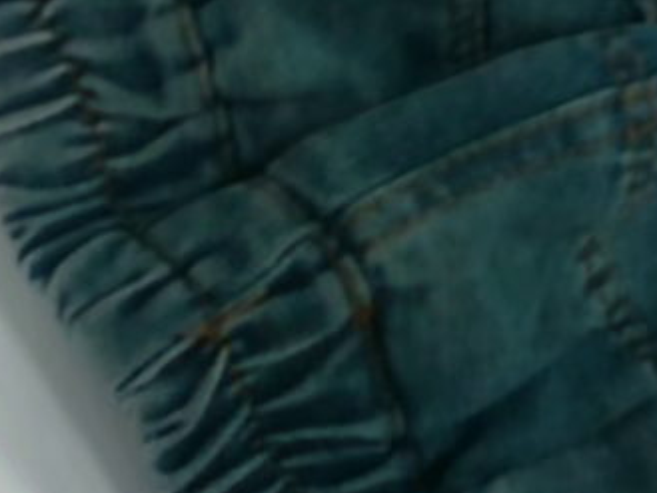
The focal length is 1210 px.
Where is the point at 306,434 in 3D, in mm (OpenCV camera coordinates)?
(-4, 32, 206)

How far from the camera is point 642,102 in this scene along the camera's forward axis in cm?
24.4

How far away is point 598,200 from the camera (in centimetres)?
23.9

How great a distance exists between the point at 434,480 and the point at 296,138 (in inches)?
2.61

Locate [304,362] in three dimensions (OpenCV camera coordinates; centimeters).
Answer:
(-0.4, 2.0, 20.7)

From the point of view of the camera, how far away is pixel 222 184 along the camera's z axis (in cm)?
21.7

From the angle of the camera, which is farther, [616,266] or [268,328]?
[616,266]

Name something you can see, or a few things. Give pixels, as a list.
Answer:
- gathered elastic band [228,400]

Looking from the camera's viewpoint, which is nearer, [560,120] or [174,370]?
[174,370]

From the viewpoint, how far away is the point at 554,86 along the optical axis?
0.236m

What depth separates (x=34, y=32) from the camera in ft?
0.693

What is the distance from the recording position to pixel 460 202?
223 millimetres

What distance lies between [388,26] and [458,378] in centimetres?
6.8

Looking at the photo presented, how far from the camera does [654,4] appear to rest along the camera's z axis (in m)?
0.257

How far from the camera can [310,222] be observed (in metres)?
0.212
